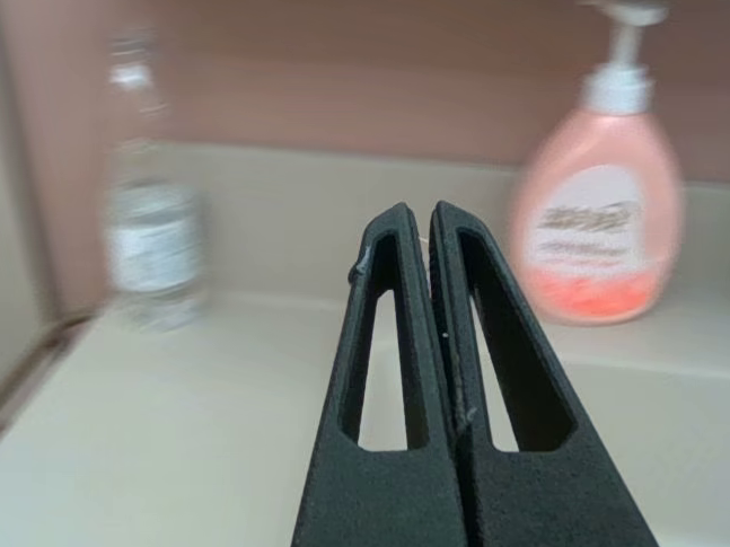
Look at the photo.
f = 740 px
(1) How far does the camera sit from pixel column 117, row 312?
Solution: 23.7 inches.
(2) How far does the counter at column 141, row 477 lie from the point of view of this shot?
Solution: 18.0 inches.
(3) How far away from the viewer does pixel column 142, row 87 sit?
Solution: 19.3 inches.
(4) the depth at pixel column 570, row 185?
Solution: 18.1 inches.
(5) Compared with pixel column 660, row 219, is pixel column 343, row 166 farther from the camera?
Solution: Yes.
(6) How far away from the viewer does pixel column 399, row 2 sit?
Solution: 19.8 inches.
